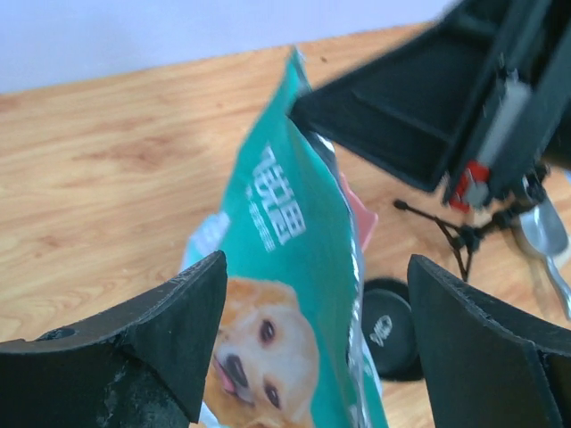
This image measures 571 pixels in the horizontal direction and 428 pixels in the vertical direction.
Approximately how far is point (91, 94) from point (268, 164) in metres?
0.492

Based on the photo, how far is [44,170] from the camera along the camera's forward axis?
542mm

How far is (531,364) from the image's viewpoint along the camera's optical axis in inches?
2.39

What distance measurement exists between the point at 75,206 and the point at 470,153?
521 millimetres

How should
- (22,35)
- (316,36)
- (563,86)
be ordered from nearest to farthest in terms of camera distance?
(563,86) → (22,35) → (316,36)

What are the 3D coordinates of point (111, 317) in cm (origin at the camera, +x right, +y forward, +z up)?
(-3.8, 8.9, -2.3)

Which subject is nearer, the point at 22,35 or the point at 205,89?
the point at 22,35

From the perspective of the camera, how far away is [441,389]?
0.106 m

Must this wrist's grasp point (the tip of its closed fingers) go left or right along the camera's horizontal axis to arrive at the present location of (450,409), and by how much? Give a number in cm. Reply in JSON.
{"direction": "right", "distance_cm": 3.1}

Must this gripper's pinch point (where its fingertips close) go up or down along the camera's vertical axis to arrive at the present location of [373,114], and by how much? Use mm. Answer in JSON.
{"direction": "up", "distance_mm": 61}

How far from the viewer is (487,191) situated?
131mm

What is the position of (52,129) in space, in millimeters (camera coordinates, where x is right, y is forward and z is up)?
(-324, 567, 118)

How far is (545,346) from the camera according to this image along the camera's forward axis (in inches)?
2.49

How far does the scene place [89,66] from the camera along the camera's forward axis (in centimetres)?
58.9

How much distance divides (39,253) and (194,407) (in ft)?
1.549

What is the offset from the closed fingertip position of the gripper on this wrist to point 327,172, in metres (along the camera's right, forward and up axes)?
(0.008, 0.032, 0.038)

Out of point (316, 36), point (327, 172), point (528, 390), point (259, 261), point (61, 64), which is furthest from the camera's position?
point (316, 36)

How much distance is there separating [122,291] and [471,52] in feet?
1.551

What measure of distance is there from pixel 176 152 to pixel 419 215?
1.244 ft

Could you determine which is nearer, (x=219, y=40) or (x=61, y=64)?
(x=61, y=64)

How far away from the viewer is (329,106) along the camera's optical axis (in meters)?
0.171

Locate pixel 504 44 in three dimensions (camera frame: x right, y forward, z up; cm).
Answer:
(7.2, 12.1, 5.6)

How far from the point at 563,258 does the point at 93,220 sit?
71.1cm

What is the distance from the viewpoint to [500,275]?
0.564m

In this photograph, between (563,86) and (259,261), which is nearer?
(563,86)

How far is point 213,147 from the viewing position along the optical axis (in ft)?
1.931

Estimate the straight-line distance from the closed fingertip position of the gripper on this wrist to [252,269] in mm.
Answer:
101
